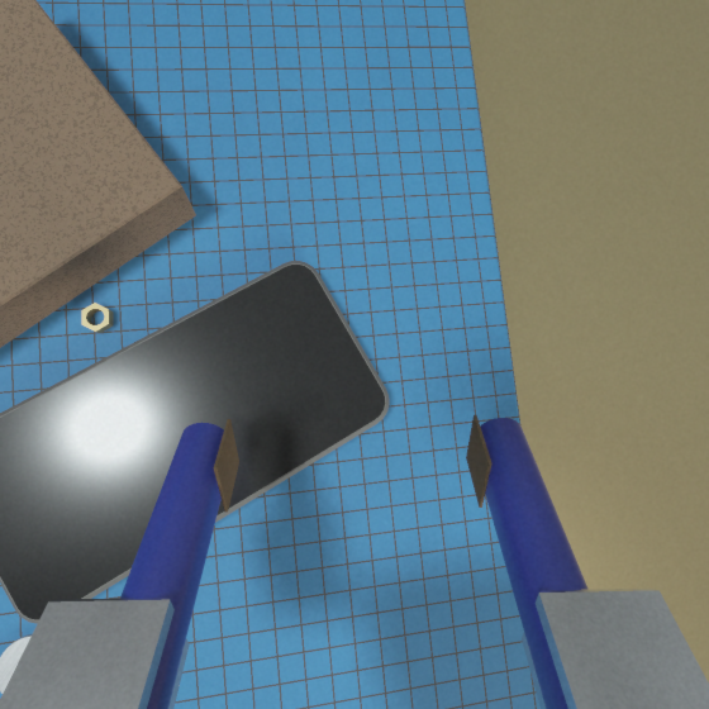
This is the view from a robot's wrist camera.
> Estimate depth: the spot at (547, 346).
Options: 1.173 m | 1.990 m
1.173 m
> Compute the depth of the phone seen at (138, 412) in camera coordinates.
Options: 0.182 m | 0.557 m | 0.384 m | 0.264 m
0.182 m
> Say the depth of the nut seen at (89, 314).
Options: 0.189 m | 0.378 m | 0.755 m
0.189 m
